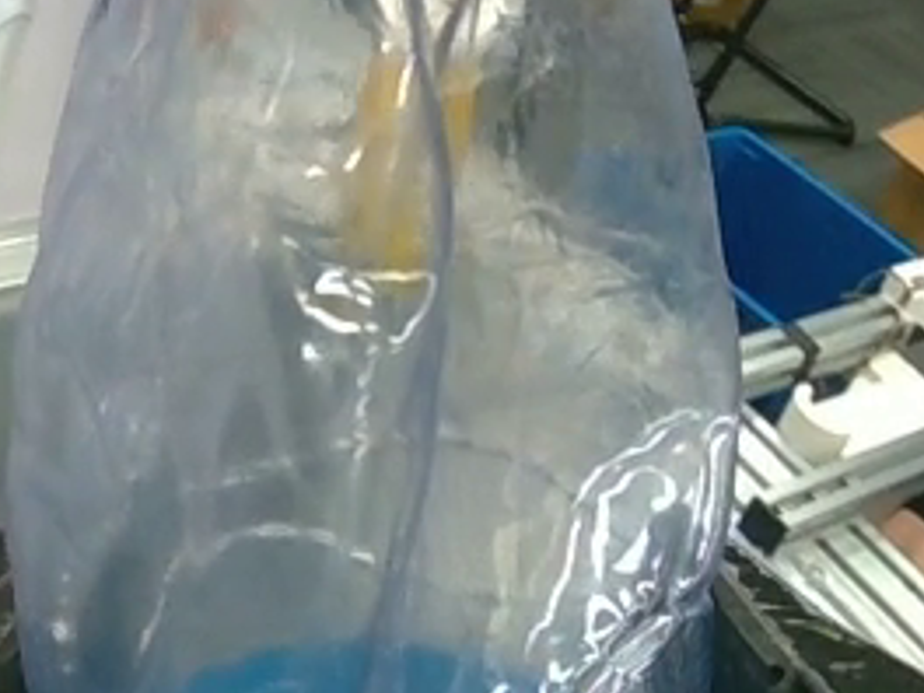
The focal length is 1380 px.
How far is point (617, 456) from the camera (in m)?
0.092
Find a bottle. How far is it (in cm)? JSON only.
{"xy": [386, 386], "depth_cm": 8.5}
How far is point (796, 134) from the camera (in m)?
2.877
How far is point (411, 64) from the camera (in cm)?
8.6
